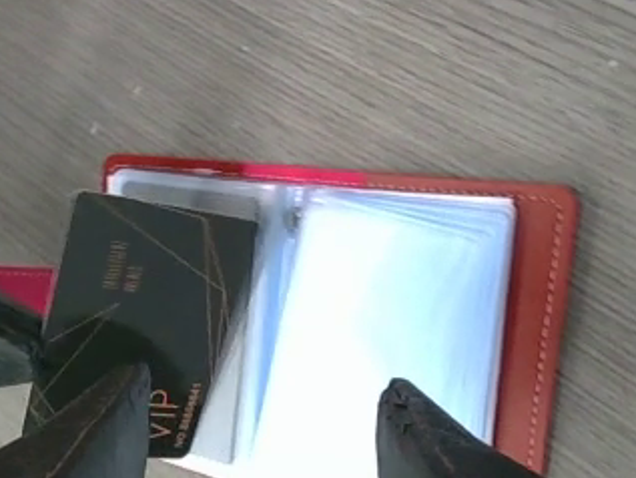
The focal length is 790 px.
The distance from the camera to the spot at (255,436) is 242 millimeters.
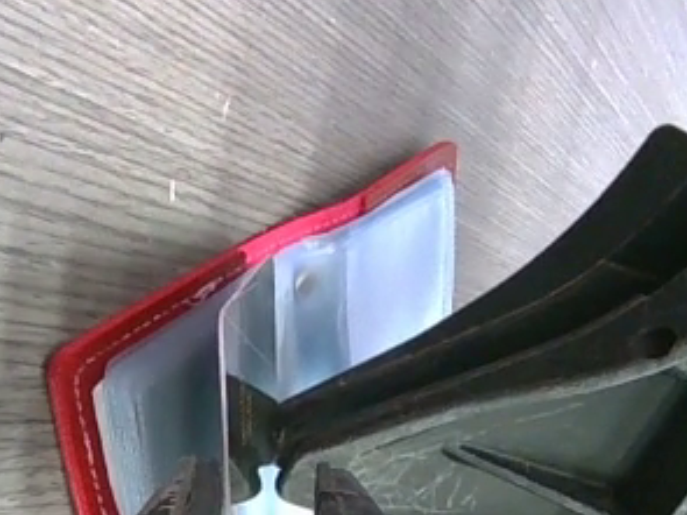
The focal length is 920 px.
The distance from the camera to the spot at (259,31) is 198 millimeters.
